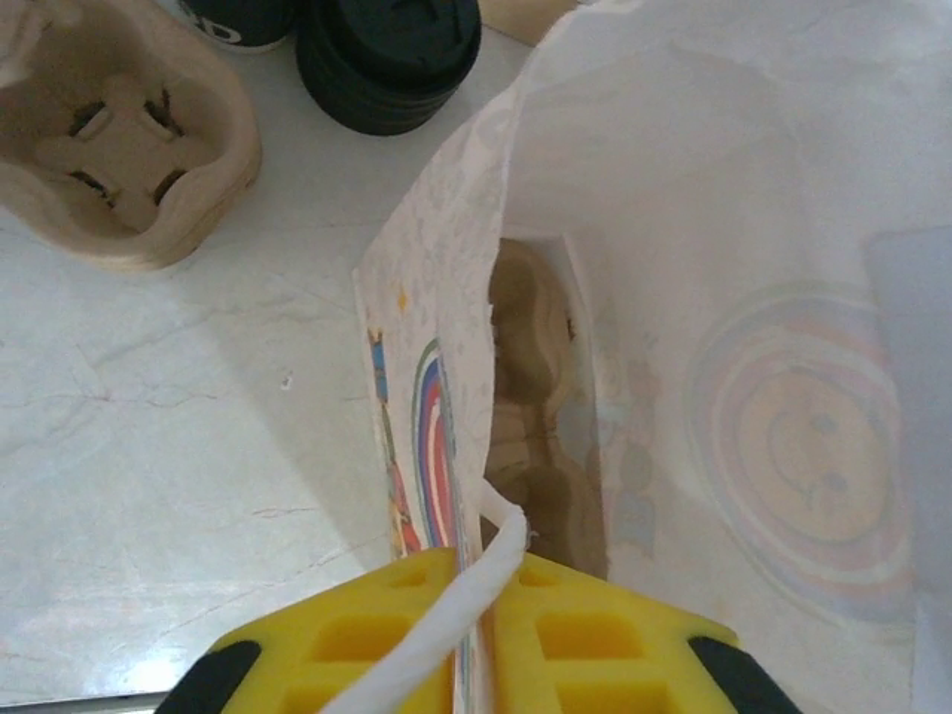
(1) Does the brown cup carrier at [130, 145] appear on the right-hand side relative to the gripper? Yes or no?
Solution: no
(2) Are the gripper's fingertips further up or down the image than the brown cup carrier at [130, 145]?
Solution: down
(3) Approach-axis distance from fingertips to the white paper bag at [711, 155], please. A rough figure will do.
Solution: approximately 5in
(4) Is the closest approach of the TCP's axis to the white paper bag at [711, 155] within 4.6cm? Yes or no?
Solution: no
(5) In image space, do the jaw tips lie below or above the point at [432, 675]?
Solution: above
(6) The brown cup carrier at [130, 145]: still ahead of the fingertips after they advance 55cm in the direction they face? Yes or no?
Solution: no
